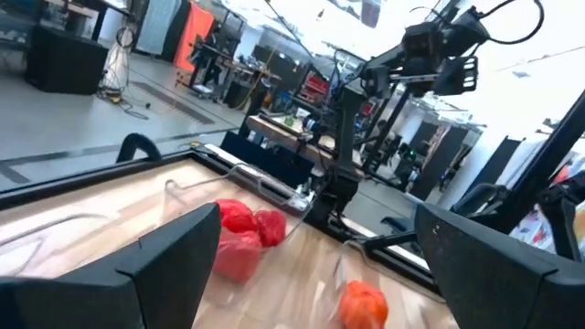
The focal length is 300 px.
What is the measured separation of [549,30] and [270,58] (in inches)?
151.62

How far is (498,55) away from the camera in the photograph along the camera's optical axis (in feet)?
14.188

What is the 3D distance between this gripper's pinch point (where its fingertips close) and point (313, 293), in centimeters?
42.8

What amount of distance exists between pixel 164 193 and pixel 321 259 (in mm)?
337

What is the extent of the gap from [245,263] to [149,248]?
36.9cm

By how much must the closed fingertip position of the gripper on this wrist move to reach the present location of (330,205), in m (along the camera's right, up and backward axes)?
(0.079, -0.075, -0.627)

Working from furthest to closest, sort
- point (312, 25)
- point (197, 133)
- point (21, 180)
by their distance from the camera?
point (312, 25)
point (197, 133)
point (21, 180)

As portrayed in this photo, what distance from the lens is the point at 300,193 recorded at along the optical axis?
84.8 centimetres

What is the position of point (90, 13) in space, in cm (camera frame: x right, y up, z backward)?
(-226.1, 171.0, -325.3)

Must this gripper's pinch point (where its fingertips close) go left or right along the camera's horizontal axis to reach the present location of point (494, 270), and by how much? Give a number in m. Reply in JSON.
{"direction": "right", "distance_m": 0.038}

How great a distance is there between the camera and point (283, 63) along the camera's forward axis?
194.46 inches

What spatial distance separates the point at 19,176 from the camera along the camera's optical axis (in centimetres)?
165.5

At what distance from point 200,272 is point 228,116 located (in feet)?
18.071

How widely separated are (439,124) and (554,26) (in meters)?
1.719

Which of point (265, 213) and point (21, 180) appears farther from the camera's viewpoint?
point (21, 180)

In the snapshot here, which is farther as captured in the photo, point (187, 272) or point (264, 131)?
point (264, 131)

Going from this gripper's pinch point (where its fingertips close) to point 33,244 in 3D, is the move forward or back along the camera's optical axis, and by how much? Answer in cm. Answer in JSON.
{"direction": "forward", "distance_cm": 22.7}

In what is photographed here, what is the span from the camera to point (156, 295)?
0.066 metres

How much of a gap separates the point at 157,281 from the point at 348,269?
603mm

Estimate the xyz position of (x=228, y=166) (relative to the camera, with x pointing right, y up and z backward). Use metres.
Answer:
(-0.180, 0.001, -0.816)

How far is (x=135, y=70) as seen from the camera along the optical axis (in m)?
5.148

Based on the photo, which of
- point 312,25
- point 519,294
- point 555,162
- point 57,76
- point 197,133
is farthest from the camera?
point 312,25

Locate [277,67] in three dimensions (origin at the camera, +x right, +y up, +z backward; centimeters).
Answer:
(-28.5, 167.9, -497.4)

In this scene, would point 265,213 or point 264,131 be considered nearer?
point 265,213

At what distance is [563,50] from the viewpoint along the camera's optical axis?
3.786 metres

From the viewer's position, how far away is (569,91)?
3.691 metres

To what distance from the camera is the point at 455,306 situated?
0.086 m
